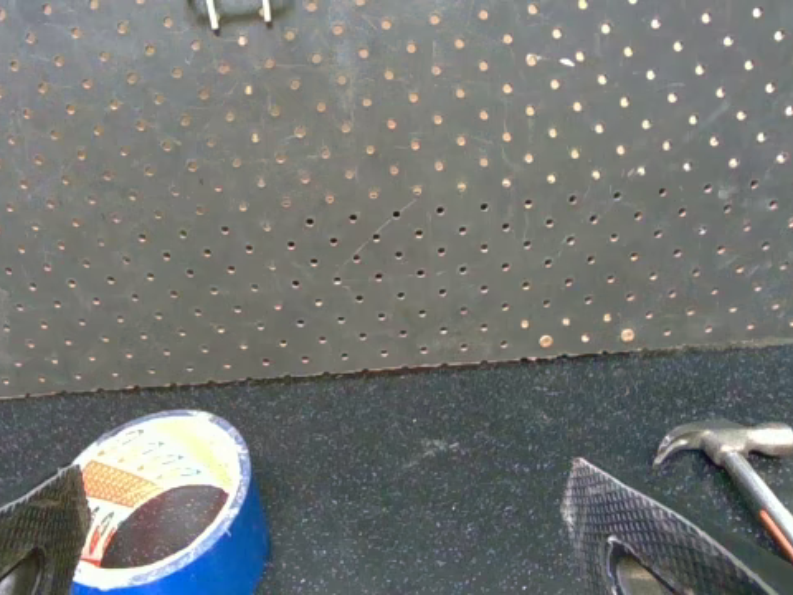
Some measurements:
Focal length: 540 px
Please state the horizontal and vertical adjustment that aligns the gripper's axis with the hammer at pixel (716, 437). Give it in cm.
right: 18.9, down: 10.9
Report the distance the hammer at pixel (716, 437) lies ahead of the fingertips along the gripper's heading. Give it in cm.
13.2
